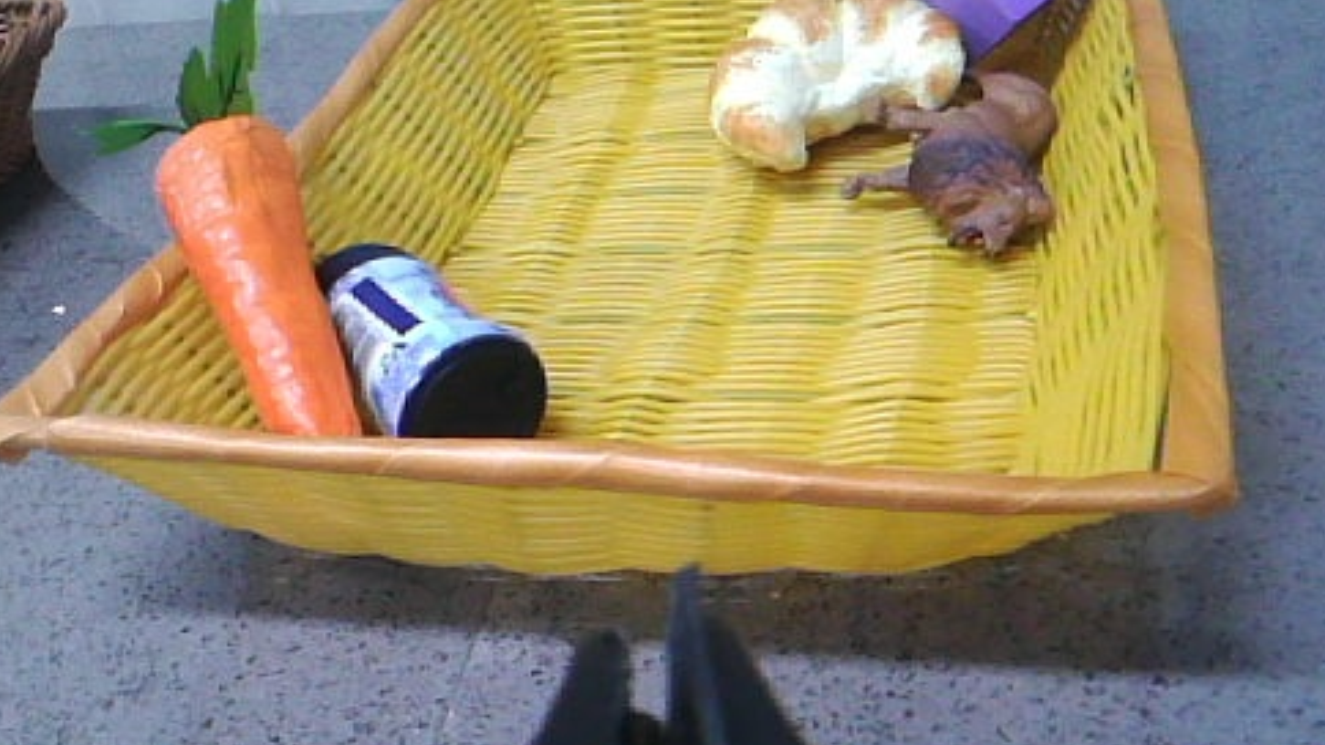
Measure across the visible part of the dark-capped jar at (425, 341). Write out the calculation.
True size ≈ 5.5 cm
Edges: (340, 341), (529, 341)
Size in the image = 529 - 340 = 189 px
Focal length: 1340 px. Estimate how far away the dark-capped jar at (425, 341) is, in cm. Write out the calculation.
Distance = focal length × true size / size in the image = 1340 × 5.5 / 189 = 39.0 cm
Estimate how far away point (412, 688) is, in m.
0.334
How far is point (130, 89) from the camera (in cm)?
72.3
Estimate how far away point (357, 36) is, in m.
0.748
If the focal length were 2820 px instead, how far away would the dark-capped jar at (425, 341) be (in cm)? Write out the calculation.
Distance = focal length × true size / size in the image = 2820 × 5.5 / 189 = 82.1 cm
